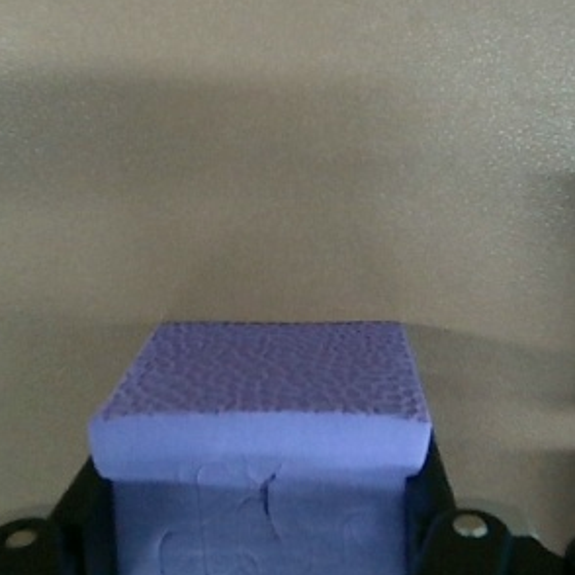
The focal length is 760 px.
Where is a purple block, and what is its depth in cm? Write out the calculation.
Location: (259, 444)
Edges: (114, 486), (403, 486)
Size in the image = 403 - 114 = 289 px
Actual size ≈ 5.0 cm
Distance from the camera = focal length * actual size / size in the image = 760 * 5.0 / 289 = 13.1 cm
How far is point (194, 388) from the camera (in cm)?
14.1
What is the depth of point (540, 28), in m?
0.181
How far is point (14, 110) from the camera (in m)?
0.185
